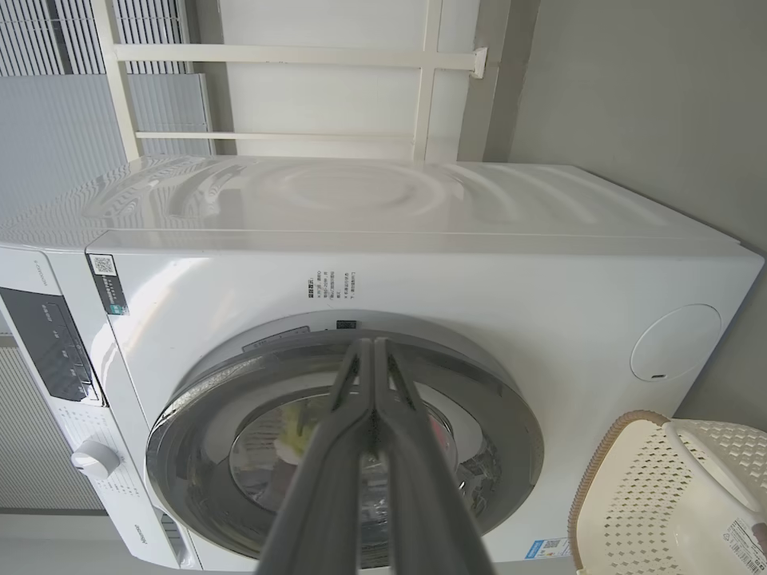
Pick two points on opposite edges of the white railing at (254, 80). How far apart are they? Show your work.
Physical size ≈ 72.1 cm
Endpoints: (108, 80), (433, 80)
Apparent size = 433 - 108 = 325 px
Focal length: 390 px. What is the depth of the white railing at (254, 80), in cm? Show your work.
Depth = focal length × physical size / apparent size = 390 × 72.1 / 325 = 86.5 cm
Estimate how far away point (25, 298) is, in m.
0.36
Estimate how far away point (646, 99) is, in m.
0.52
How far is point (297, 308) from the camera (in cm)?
37.6
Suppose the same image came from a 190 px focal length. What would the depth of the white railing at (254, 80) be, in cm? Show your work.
Depth = focal length × physical size / apparent size = 190 × 72.1 / 325 = 42.2 cm
